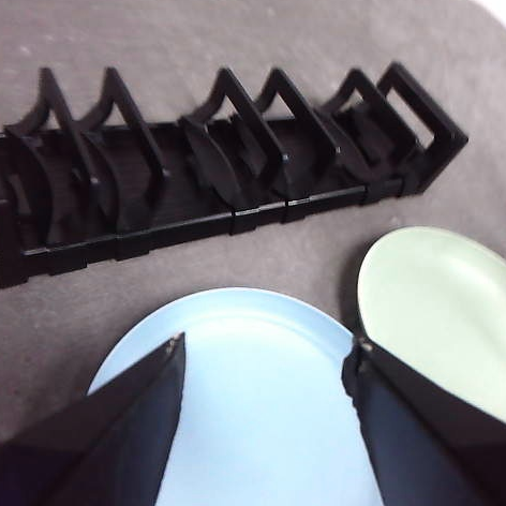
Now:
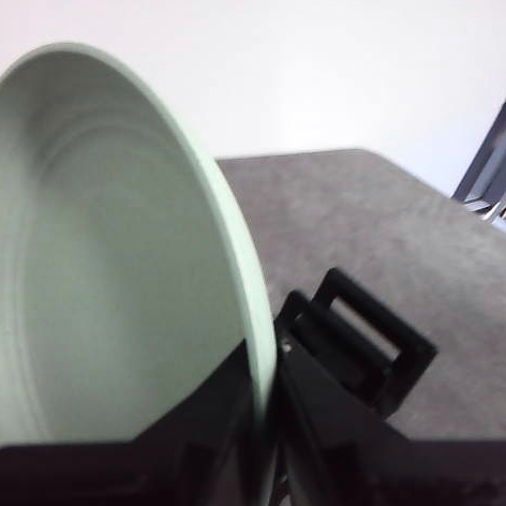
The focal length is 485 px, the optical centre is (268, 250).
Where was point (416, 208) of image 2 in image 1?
[501, 58]
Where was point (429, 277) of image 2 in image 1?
[490, 116]
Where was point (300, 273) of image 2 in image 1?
hidden
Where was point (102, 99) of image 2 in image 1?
out of view
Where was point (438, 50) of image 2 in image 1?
out of view
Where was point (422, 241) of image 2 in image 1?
[496, 87]
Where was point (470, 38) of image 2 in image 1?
out of view
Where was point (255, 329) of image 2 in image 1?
moved
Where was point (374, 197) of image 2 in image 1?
[460, 39]
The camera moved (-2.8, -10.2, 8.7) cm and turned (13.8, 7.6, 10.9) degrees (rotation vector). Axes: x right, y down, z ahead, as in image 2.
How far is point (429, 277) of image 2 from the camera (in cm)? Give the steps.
In image 1: (490, 116)
Lens distortion: small
Without the rotation = (490, 116) rotated by (-13.8, -7.6, -10.9) degrees = (393, 209)
Disparity in y = 209 - 277 = -68 px
Pixels from centre = 209 - 250 = -41 px
Depth = (focal length · move down - pixels from centre · move ahead) / disparity = (485 · (-10.2) - (-41) · 8.7) / (-68) = (-4947 - (-356.7)) / (-68) = -4590.3 / (-68) = 67.5 cm
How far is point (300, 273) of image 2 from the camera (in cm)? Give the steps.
In image 1: hidden, so can't triangulate
Estimated depth ≈ 59.9 cm
